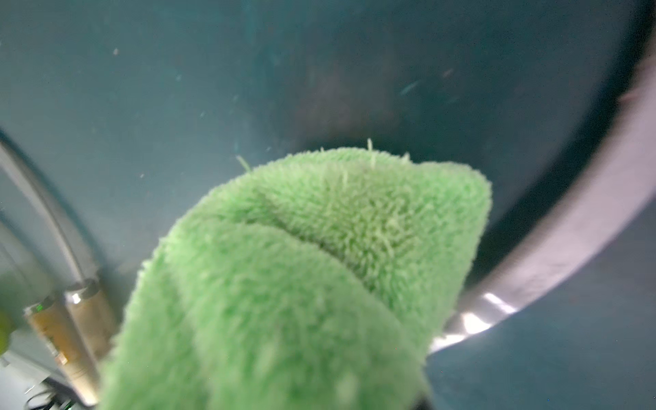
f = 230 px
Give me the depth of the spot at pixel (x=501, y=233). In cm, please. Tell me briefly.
The spot at pixel (x=501, y=233) sits about 8.0cm away.
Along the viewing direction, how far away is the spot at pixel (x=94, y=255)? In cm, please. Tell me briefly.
Close to 17.8cm.
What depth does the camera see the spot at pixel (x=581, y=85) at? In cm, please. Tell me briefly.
I'd estimate 6.2cm.
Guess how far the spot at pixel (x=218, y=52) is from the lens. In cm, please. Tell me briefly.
Approximately 8.8cm.
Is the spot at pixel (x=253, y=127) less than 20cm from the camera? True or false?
true
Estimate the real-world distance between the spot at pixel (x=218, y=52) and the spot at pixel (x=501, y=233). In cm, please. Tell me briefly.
About 12.1cm.
